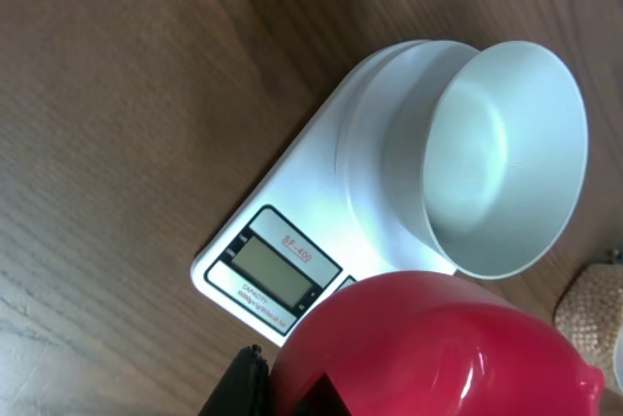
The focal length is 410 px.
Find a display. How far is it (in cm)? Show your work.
Pixel: (266, 267)
Edge pixels: (262, 285), (281, 260)
Apparent size = √((281 - 262)² + (285 - 260)²) = 31 px
Actual size ≈ 1.8 cm
Distance from the camera = focal length · actual size / apparent size = 410 · 1.8 / 31 = 23.8 cm
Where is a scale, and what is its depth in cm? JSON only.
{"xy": [314, 235], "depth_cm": 24.1}
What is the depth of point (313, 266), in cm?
24.7
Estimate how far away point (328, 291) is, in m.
0.26
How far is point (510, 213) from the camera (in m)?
0.26
